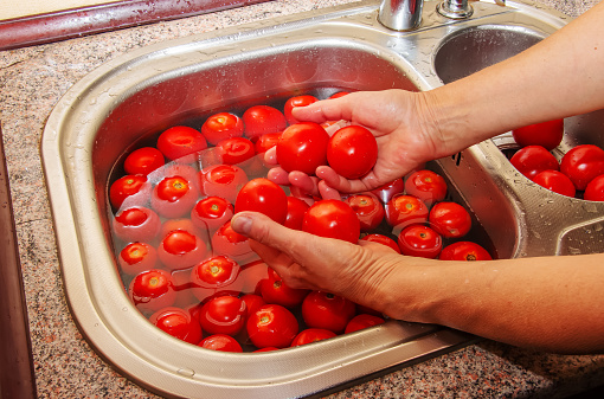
Which lies at a shorter distance from the camera: the red tomato at x=332, y=220 or pixel x=227, y=71?
The red tomato at x=332, y=220
Is pixel x=598, y=78 located more distant from the camera compared to pixel x=100, y=326?
Yes
What's the length of the vector from pixel x=598, y=78 to the red tomato at x=332, y=220?
~0.32 meters
Find the distance between pixel x=20, y=153 and the camera.
~0.77 meters
